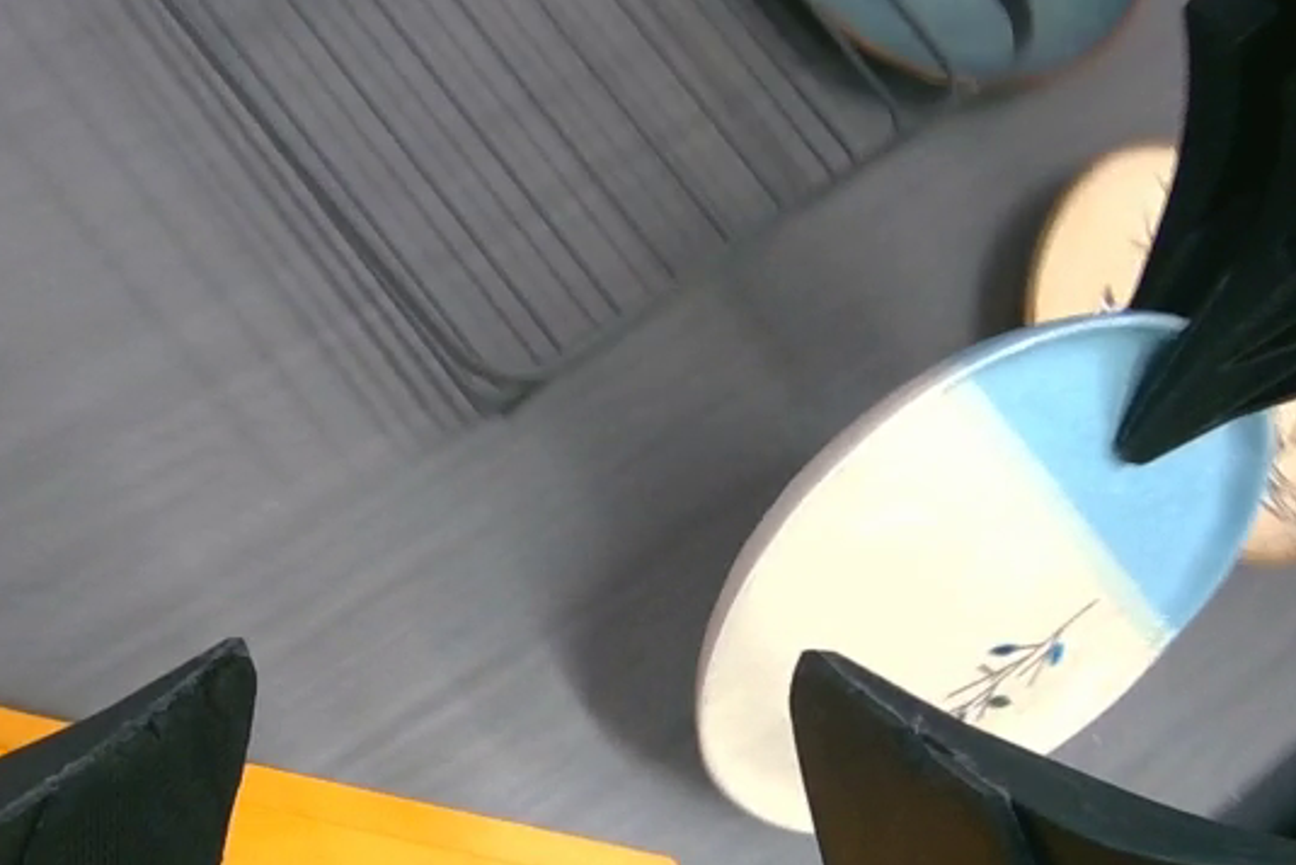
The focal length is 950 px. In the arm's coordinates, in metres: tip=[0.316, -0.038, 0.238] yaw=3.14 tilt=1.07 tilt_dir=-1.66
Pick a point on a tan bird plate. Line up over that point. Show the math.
Tan bird plate: pixel (1100, 226)
Spot straight below the gripper: (445, 699)
Offset right in the image: about 0.302 m
Offset up in the image: about 0.217 m
Image right, in the arm's axes = (cos(yaw), sin(yaw)) = (cos(3.14), sin(3.14)) = (-1.000, 0.002)
Image up, in the arm's axes = (-sin(yaw), cos(yaw)) = (-0.002, -1.000)
Move = offset right * image right + offset up * image up = 0.302 * (-1.000, 0.002) + 0.217 * (-0.002, -1.000) = (-0.302, -0.216) m
New position = tip + move = (0.316, -0.038) + (-0.302, -0.216) = (0.014, -0.254) m
Length of the move = sqrt((-0.302)^2 + (-0.216)^2) = 0.371 m
Lined up before moving (within 0.02 m)? 0.371 >= 0.02, so no
